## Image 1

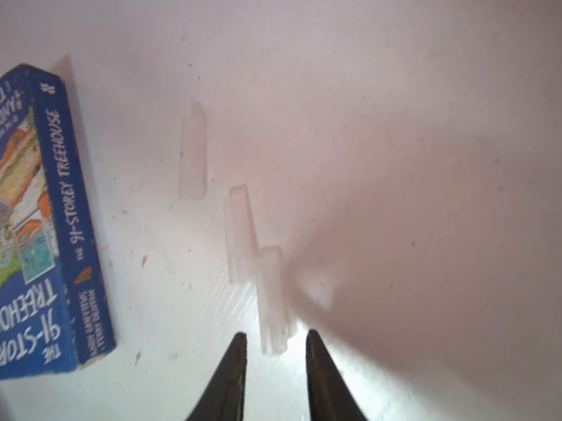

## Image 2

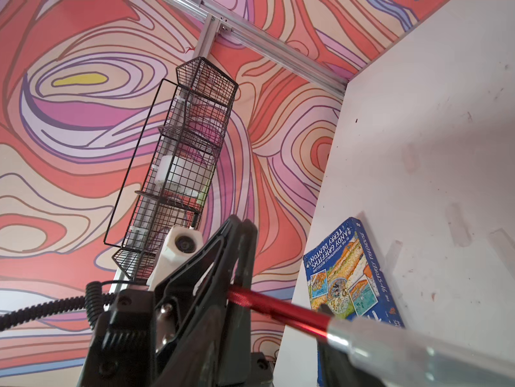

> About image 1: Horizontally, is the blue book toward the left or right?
left
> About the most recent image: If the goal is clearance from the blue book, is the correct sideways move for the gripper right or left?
left
